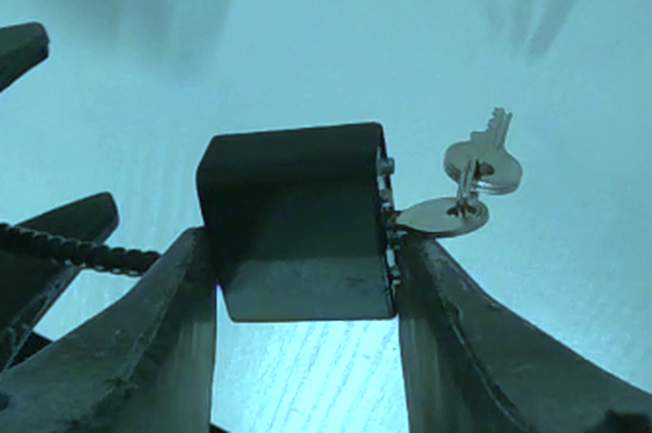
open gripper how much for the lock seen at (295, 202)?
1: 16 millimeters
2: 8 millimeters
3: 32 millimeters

3

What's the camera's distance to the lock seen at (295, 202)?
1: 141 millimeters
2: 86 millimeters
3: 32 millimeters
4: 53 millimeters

1

